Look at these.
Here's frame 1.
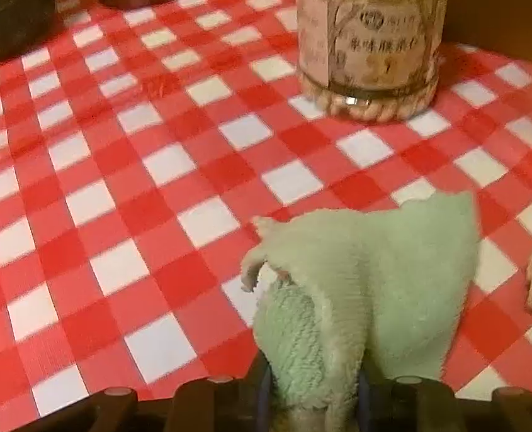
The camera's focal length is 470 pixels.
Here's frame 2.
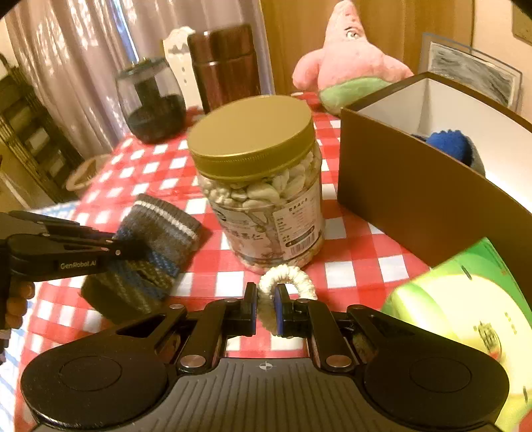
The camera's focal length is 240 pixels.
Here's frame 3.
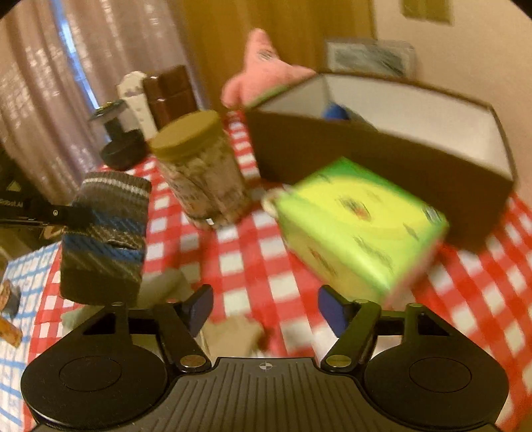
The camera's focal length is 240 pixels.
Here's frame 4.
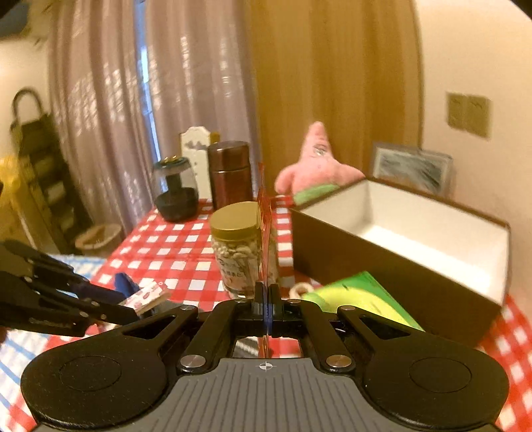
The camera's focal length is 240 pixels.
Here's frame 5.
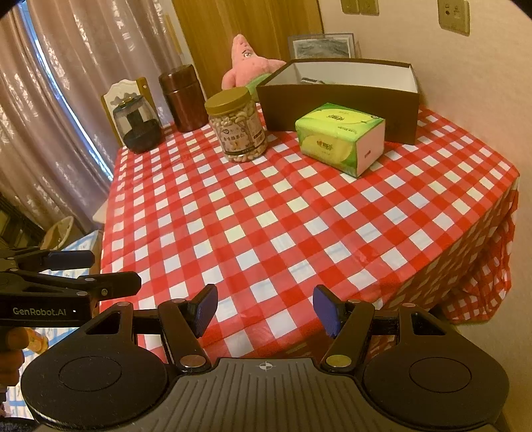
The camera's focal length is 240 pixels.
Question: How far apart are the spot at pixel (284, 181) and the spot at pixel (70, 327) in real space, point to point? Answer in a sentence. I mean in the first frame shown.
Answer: From the spot at pixel (284, 181) to the spot at pixel (70, 327) it is 14.5 cm.

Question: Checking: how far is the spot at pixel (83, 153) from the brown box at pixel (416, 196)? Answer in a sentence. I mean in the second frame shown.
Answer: Between the spot at pixel (83, 153) and the brown box at pixel (416, 196), the distance is 222.6 cm.

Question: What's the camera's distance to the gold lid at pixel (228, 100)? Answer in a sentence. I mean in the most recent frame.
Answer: The gold lid at pixel (228, 100) has a depth from the camera of 41.3 cm.

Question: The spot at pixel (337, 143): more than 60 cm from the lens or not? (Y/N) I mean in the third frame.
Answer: N

